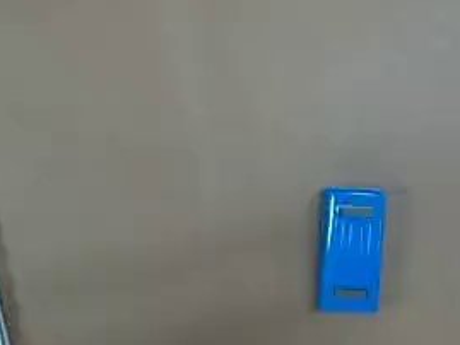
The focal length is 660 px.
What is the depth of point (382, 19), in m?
0.59
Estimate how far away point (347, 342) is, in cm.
61.1
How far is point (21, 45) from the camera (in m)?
0.60
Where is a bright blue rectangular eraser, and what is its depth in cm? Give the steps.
Position in the image: (353, 212)
Edge pixels: (348, 311), (354, 190)
Size in pixels = √((354 - 348)² + (311 - 190)²) = 121 px
True size ≈ 10.5 cm
Depth = focal length · true size / size in pixels = 660 · 10.5 / 121 = 57.3 cm
